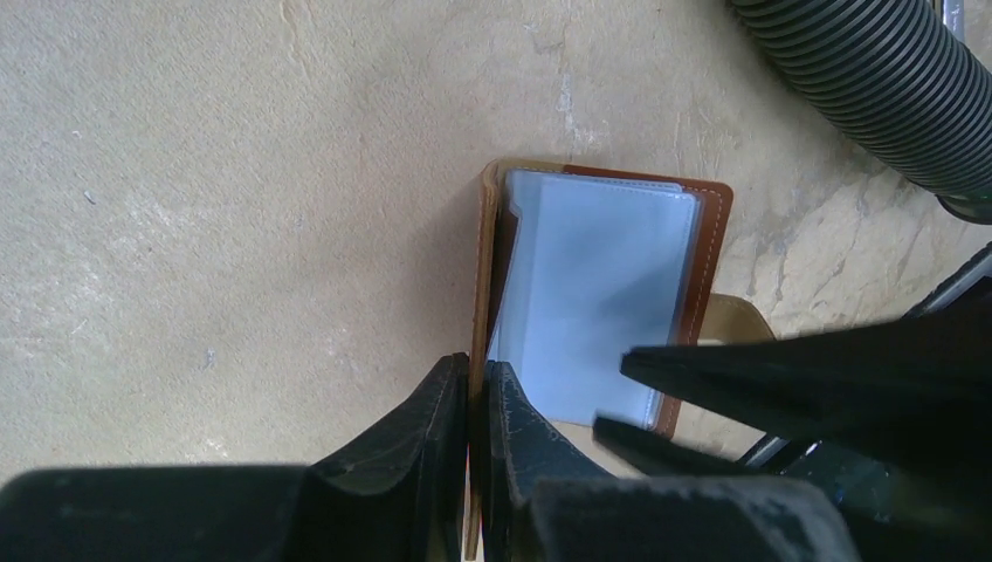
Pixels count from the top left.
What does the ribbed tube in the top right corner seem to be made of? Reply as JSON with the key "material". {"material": "plastic"}
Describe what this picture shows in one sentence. A black gripper holds the edge of an open brown wallet-like item with a light blue inside, above a rough beige surface, with a ribbed black hose in the corner.
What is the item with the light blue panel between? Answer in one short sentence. Its edge is between the black gripper's fingers.
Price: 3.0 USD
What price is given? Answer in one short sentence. The price given is 3.0 USD.
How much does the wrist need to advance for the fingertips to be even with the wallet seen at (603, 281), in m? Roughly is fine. 0.04
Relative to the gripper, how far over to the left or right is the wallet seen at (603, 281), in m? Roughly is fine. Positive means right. 0.04
